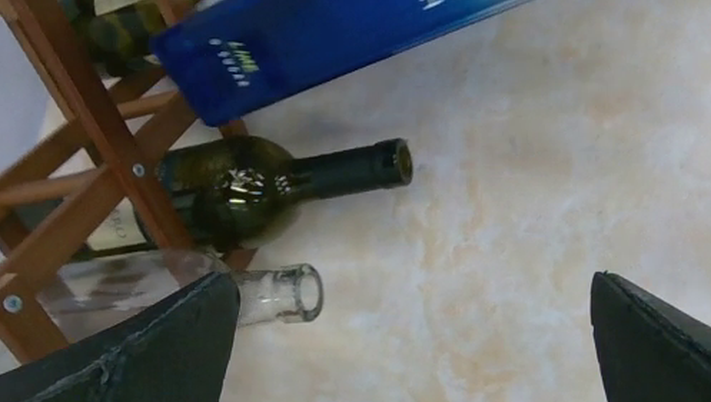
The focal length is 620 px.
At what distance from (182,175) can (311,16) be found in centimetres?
15.8

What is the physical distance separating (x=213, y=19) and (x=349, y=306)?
0.743 ft

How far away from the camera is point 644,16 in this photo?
0.399 meters

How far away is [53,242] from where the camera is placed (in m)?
0.314

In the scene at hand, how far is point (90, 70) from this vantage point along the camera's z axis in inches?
13.31

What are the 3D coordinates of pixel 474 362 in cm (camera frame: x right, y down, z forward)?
(8.0, 10.9, 40.9)

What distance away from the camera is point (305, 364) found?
1.526 feet

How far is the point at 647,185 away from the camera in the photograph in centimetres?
37.9

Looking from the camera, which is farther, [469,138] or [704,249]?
[469,138]

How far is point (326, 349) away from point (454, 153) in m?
0.172

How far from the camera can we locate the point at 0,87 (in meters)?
0.616

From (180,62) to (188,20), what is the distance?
2.4 cm

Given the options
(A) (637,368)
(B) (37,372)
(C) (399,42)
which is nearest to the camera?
(B) (37,372)

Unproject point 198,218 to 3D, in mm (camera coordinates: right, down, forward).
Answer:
(-99, 11, 406)

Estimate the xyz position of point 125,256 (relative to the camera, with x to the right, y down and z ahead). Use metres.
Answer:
(-0.134, 0.033, 0.375)

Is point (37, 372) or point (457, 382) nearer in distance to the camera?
point (37, 372)

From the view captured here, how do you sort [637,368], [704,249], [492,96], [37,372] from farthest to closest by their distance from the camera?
[492,96]
[704,249]
[637,368]
[37,372]

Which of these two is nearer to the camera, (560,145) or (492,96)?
(560,145)

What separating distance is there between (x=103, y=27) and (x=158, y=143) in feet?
0.464

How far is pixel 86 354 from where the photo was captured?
0.321ft

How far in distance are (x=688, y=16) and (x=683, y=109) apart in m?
0.063

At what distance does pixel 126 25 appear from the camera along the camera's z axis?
18.14 inches

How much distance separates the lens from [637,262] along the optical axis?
374mm
